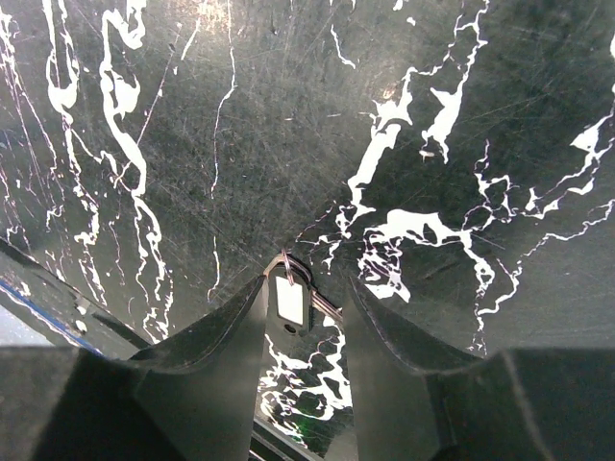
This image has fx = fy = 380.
depth at the point at [364, 323] (millimeters): 95
measured depth of the point at [277, 442] (millimeters): 287
the point at [464, 284] to the point at [568, 247] dist (millimeters): 35
camera proximity the point at [43, 271] vs the point at [568, 247]: point at [568, 247]
further back: the point at [232, 245] or the point at [464, 284]: point at [232, 245]
the point at [214, 330] z distance from camera (millimeters): 89
